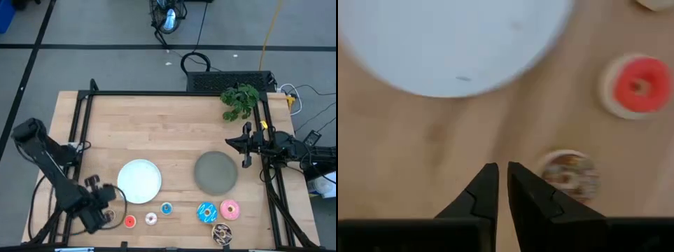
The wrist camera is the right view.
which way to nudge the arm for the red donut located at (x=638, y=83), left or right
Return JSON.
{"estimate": "right"}
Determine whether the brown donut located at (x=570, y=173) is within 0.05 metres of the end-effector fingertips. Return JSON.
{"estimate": false}
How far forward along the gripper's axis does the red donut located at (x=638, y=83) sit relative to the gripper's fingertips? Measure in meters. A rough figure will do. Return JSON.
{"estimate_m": 0.07}
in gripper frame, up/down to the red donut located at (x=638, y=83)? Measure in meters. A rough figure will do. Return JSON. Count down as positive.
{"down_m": -0.03}
